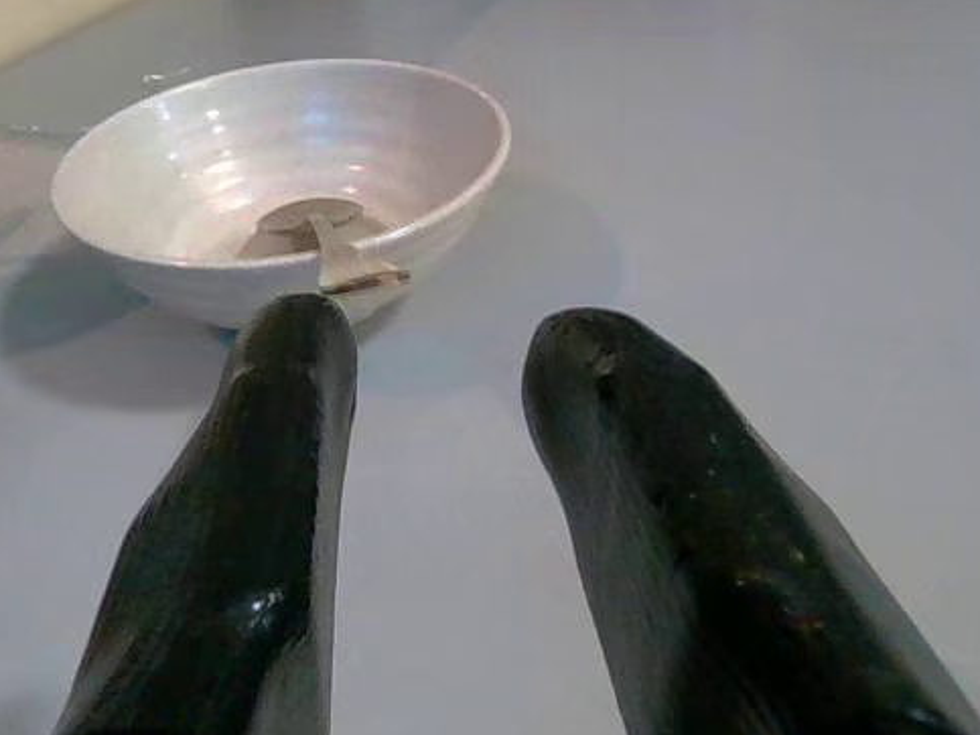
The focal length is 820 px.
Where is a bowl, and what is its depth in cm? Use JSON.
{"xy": [285, 187], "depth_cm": 34.6}
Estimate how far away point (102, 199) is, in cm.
29.9
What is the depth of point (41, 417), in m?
0.272
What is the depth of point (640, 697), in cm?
7.4
